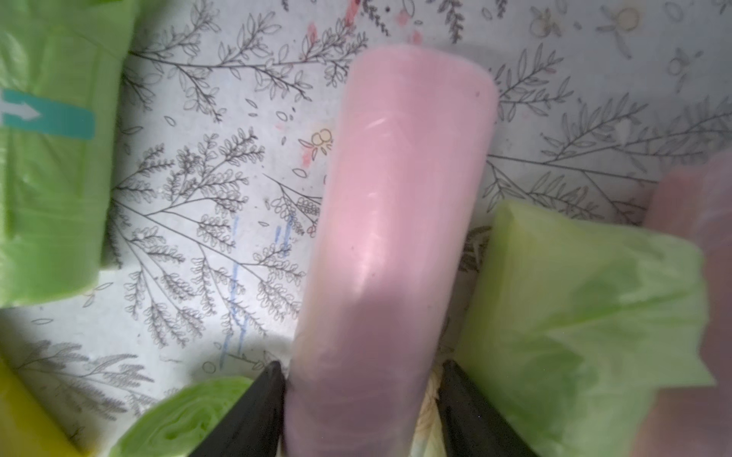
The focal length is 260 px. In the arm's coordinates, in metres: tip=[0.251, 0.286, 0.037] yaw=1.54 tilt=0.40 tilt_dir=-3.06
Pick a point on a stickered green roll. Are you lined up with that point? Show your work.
Stickered green roll: pixel (166, 433)
Where the gripper would land: (366, 340)
Offset right in the image: about -0.072 m
Offset up in the image: about -0.020 m
Image right, in the arm's axes = (cos(yaw), sin(yaw)) = (cos(1.54), sin(1.54)) = (0.031, 1.000)
Image up, in the arm's axes = (-sin(yaw), cos(yaw)) = (-1.000, 0.031)
Move = offset right * image right + offset up * image up = -0.072 * (0.031, 1.000) + (-0.020) * (-1.000, 0.031) = (0.018, -0.073) m
Goal = tip + move = (0.251, 0.286) + (0.018, -0.073) = (0.269, 0.213) m
Distance to move = sqrt(0.018^2 + (-0.073)^2) = 0.075 m
Lined up (within 0.02 m)? 0.075 >= 0.02, so no
